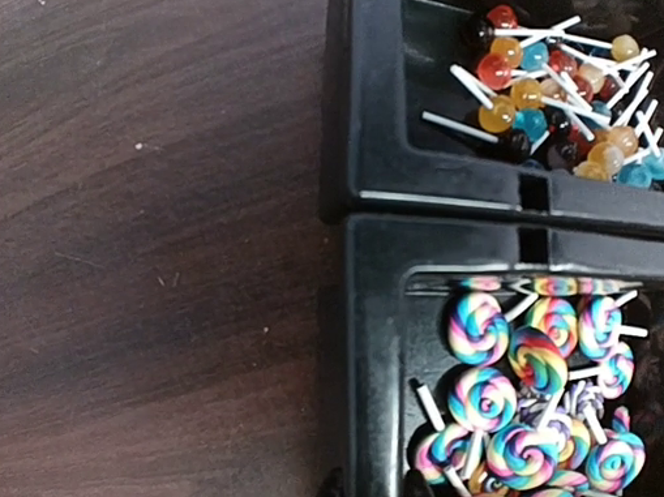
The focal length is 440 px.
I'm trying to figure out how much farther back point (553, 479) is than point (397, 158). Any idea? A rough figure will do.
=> about 66 millimeters
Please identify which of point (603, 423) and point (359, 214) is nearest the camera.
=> point (359, 214)
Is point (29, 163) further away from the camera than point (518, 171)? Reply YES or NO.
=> YES
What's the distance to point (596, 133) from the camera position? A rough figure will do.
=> about 156 millimeters
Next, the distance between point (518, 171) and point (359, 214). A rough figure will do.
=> about 31 millimeters
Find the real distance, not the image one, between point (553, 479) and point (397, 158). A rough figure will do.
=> about 142 millimeters
